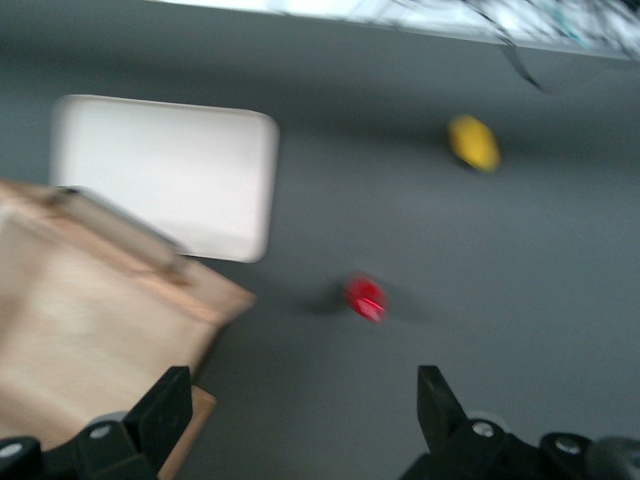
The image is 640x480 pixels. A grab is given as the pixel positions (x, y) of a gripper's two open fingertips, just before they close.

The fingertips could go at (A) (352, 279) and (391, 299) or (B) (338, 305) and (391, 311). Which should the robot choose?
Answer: B

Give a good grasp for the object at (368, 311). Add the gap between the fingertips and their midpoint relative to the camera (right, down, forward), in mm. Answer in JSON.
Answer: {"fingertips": [[346, 307], [384, 293]], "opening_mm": 60, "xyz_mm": [60, 89, 573]}

